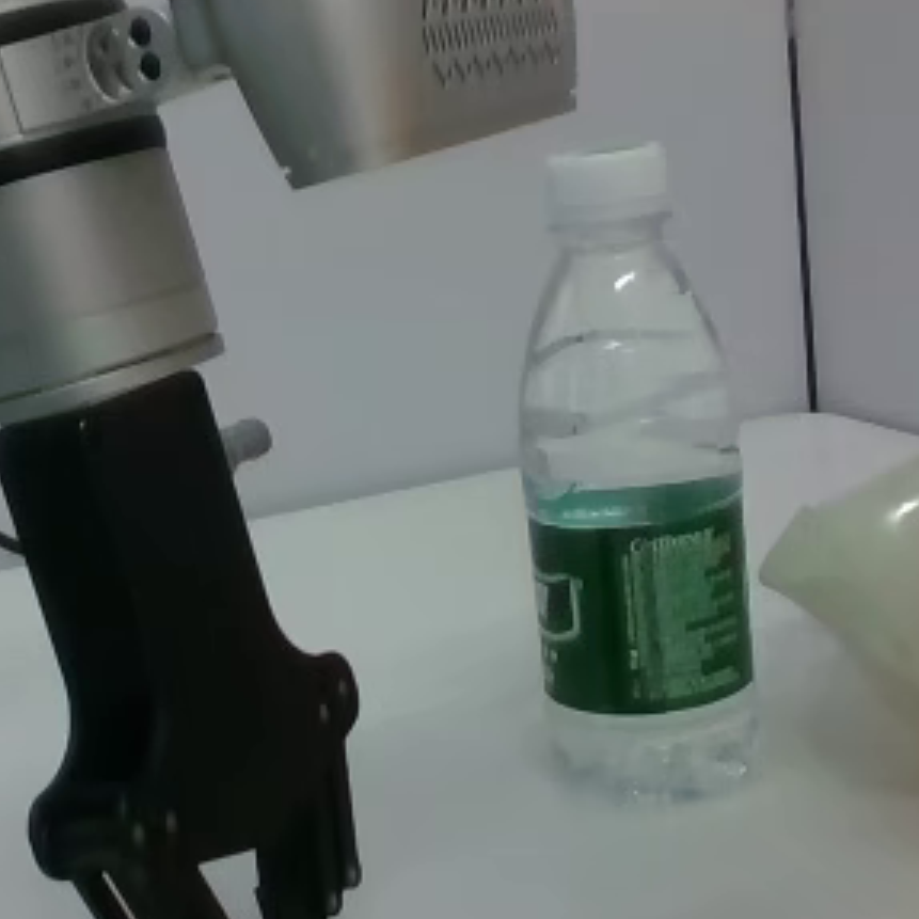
Q: the bottle how wide
A: 5.6 centimeters wide.
Q: how far away is the bottle from the camera in this shot
A: Depth: 51.0 centimeters.
Q: In the real world, how long is the bottle?
A: 17.5 centimeters end to end.
